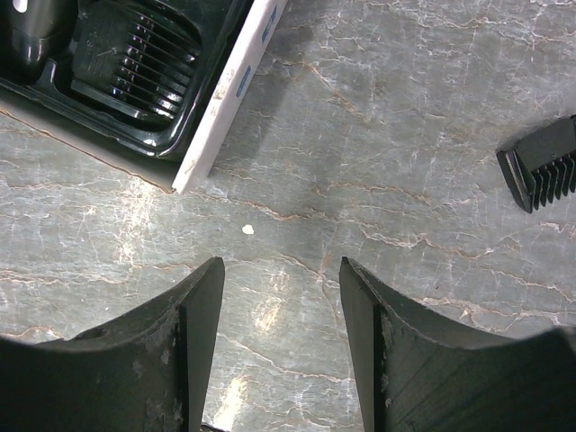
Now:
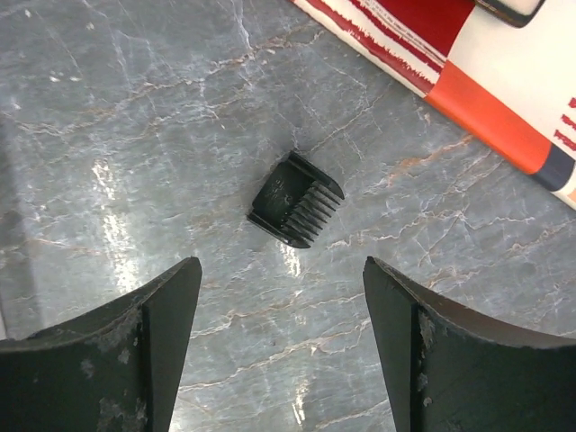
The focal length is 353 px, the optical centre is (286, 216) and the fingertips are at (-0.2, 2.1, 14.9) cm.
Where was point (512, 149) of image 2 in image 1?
out of view
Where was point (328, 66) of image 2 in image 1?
out of view
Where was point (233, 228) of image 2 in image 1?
[477, 157]
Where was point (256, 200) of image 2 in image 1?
[521, 143]
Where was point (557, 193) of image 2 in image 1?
out of view
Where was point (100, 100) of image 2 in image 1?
out of view
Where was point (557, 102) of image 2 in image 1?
out of view
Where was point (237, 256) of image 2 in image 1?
[463, 185]
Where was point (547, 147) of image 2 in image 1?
out of view
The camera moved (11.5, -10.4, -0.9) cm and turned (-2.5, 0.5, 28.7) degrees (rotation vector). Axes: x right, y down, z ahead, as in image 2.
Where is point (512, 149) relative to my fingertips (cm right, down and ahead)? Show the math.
Match in image 1: out of view, so can't triangulate
Depth by eye ≈ 22.3 cm
Right of the camera ≈ 14.5 cm
Down from the camera ≈ -4.3 cm
From the fingertips = (right, down, depth) - fingertips = (14.5, -4.3, 22.3) - (-0.2, 2.1, 14.9) = (14.7, -6.4, 7.4) cm
Between the fingers? no
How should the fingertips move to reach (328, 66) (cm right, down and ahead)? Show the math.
Match in image 1: out of view, so can't triangulate
Depth by eye ≈ 20.7 cm
Right of the camera = (x - centre x) × depth / focal length = (328 - 286) × 20.7 / 353 = 2.5 cm
Down from the camera = (y - centre y) × depth / focal length = (66 - 216) × 20.7 / 353 = -8.8 cm
From the fingertips = (right, down, depth) - fingertips = (2.5, -8.8, 20.7) - (-0.2, 2.1, 14.9) = (2.7, -10.9, 5.8) cm
Between the fingers? no
